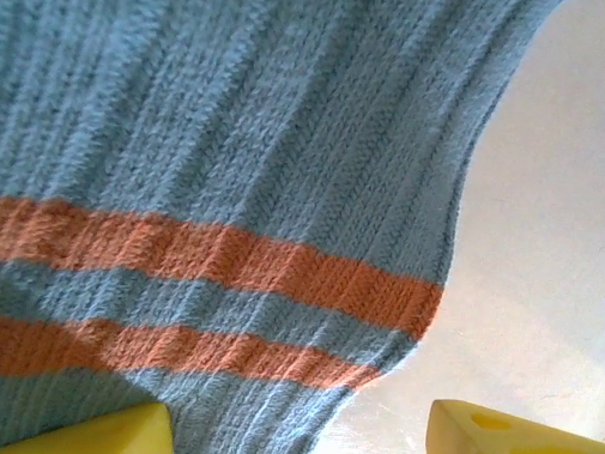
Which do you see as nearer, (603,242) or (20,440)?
(20,440)

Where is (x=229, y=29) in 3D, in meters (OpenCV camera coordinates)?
(-0.010, -0.026, 0.062)

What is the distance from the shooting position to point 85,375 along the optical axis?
7.5 centimetres

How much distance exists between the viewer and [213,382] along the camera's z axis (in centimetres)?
8.8

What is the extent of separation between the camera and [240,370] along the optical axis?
0.089 m

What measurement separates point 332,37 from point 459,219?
2.15 inches

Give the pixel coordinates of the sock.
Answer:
[205,119]

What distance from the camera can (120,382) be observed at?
0.079m

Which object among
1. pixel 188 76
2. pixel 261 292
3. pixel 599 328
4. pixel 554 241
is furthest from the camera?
pixel 599 328

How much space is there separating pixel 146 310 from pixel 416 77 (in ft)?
0.191

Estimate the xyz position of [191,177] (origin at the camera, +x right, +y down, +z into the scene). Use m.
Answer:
(-0.016, -0.007, 0.069)

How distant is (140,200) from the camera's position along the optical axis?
0.067m

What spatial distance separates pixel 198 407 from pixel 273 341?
0.77 inches

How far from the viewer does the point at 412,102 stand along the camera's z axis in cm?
8.1

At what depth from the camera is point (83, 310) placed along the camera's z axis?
0.071m

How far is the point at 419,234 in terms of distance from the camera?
94mm

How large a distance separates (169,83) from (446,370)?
11.3 centimetres

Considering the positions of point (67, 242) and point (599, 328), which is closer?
point (67, 242)
